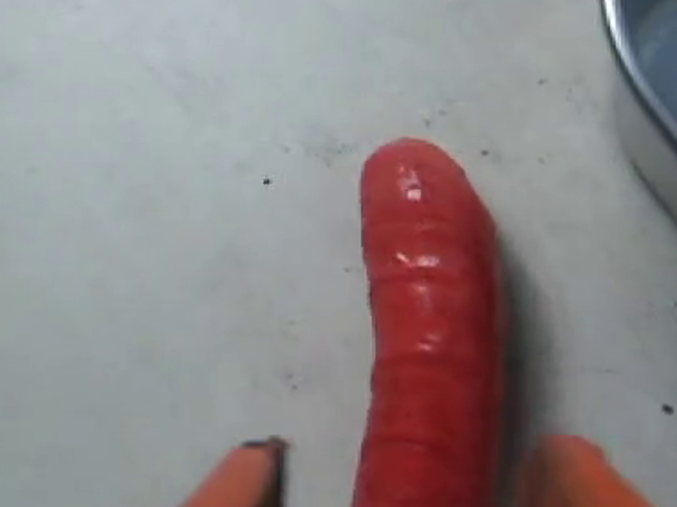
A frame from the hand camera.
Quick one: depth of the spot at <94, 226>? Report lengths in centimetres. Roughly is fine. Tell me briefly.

The spot at <94, 226> sits 22 centimetres from the camera.

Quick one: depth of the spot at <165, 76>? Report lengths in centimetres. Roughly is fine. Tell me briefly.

The spot at <165, 76> sits 22 centimetres from the camera.

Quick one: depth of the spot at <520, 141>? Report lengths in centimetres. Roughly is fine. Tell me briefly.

The spot at <520, 141> sits 20 centimetres from the camera.

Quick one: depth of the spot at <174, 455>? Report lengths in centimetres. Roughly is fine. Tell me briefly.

The spot at <174, 455> sits 20 centimetres from the camera.

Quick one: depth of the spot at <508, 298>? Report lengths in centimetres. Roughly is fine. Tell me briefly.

The spot at <508, 298> sits 20 centimetres from the camera.

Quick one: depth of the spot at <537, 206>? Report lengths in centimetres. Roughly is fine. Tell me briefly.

The spot at <537, 206> sits 20 centimetres from the camera.

